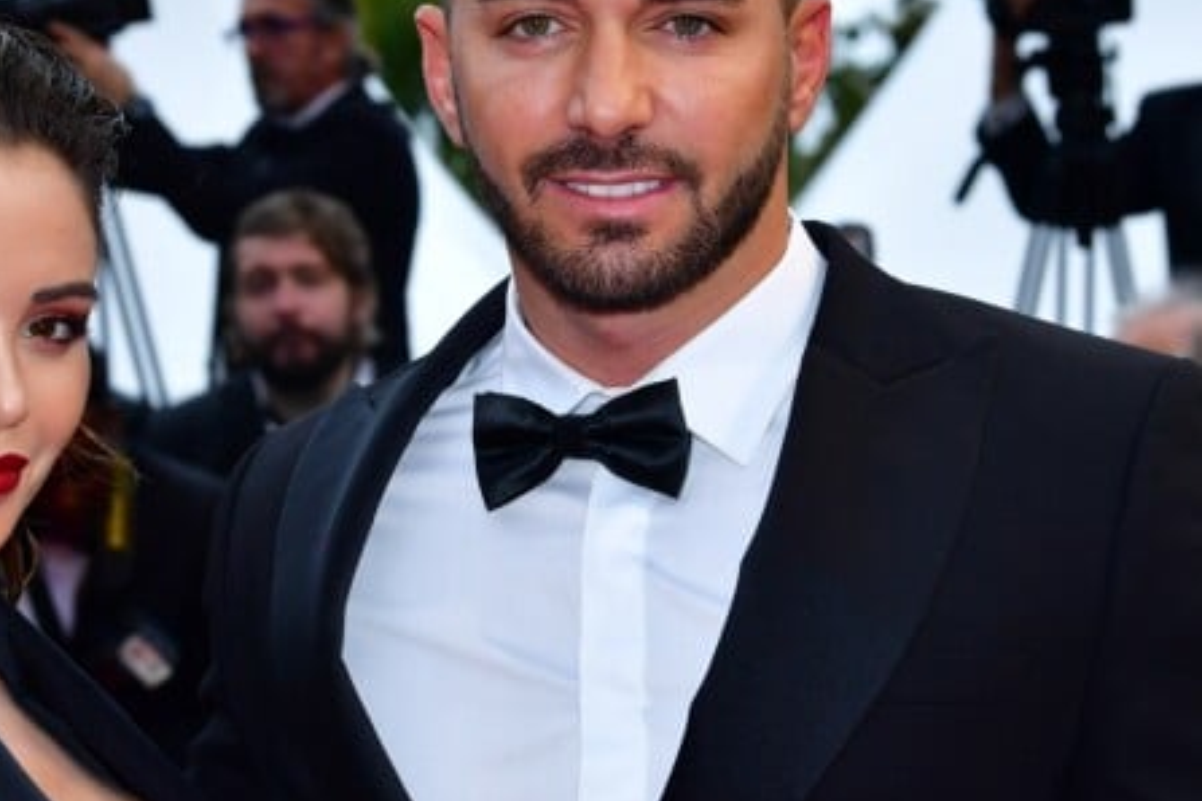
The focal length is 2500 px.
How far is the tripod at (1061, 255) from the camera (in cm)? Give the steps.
Edge pixels: (1016, 289), (1136, 289)
Physical size ≈ 28.6 cm
Apparent size = 1136 − 1016 = 120 px
Depth = focal length × physical size ÷ apparent size = 2500 × 28.6 ÷ 120 = 595.8 cm
